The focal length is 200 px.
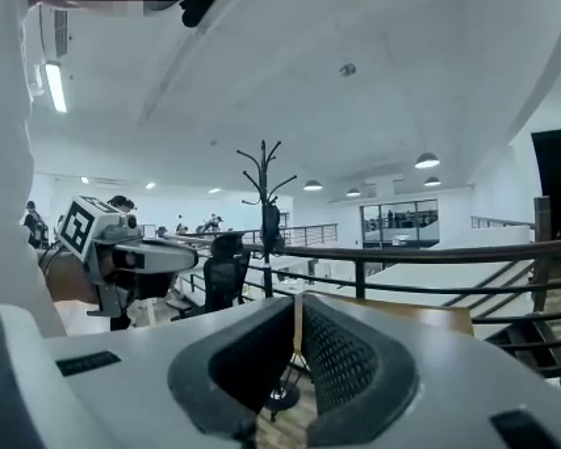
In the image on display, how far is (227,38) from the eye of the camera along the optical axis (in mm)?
1966

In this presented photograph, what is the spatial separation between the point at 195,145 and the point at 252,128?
5.471 ft

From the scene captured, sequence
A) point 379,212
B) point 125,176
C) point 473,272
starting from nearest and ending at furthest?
point 473,272 → point 125,176 → point 379,212

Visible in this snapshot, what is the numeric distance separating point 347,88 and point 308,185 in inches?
122.98

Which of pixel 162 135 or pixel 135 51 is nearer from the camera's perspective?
pixel 135 51

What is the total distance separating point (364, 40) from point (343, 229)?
20.611 feet

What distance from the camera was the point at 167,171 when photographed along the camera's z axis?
15.032ft

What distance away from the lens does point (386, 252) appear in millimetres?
1128

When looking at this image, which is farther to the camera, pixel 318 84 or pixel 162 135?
pixel 162 135

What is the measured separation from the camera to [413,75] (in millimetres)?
2386

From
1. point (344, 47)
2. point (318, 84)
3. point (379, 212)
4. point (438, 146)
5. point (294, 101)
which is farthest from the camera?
point (379, 212)

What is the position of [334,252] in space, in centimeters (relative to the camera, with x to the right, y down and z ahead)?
(38.0, 20.6, 137.9)

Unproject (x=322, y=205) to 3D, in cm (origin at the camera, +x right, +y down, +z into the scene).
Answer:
(155.2, -69.2, 717.0)

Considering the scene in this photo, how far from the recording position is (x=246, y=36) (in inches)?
76.57

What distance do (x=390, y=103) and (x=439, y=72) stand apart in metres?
1.146

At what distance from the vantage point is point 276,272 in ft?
6.078

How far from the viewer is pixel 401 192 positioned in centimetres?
632.5

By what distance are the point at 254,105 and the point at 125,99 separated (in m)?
2.513

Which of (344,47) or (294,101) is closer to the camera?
(344,47)

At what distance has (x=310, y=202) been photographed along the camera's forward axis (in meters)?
7.112

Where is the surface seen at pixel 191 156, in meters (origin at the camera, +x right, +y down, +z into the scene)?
(-2.326, -1.690, 4.714)

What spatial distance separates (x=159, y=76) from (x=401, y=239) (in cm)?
836.9

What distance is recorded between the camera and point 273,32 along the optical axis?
6.234 ft
